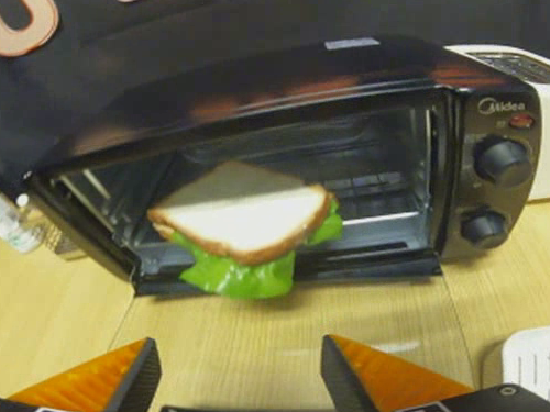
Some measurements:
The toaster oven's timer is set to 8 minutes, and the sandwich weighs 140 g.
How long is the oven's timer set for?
The oven's timer is set for 8 minutes.
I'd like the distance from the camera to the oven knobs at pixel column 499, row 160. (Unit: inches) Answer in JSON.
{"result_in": 7.0}
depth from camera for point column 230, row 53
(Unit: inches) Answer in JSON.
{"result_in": 26.1}
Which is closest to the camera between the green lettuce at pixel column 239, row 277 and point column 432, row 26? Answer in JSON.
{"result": "green lettuce at pixel column 239, row 277"}
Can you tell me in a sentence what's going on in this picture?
A sandwich with leafy greens is in front of an open black toaster oven on a light wooden surface, with the gripper's orange and black fingers at the bottom edge.
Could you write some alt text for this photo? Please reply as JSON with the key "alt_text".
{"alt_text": "A white-bread sandwich with green leaves in front of an open black Midea toaster oven on a wooden surface"}
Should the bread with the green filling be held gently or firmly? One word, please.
Gently
